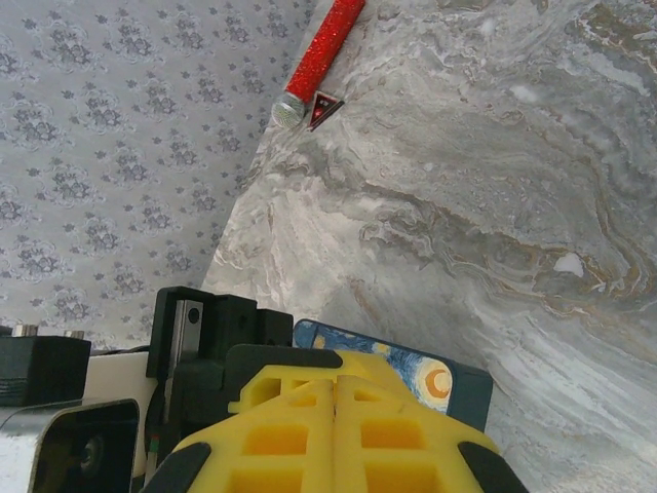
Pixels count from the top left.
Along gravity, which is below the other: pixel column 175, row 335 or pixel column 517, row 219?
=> Pixel column 517, row 219.
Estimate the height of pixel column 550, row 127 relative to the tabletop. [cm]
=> Roughly 0 centimetres.
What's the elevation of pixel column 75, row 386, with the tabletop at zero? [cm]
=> Roughly 31 centimetres.
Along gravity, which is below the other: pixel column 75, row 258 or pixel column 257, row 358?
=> Pixel column 75, row 258.
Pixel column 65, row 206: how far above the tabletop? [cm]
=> Roughly 22 centimetres.
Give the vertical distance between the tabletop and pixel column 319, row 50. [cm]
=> Roughly 4 centimetres.
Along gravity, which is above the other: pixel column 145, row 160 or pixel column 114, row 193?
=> Pixel column 114, row 193.
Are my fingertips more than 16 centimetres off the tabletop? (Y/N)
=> Y.
